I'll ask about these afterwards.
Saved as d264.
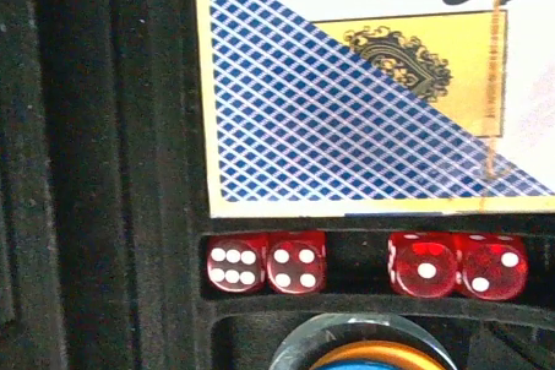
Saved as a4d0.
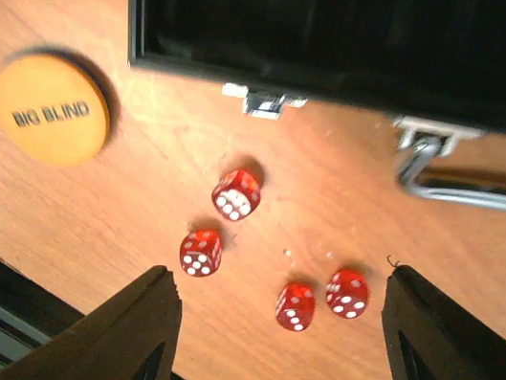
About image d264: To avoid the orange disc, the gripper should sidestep left.
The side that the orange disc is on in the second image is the left.
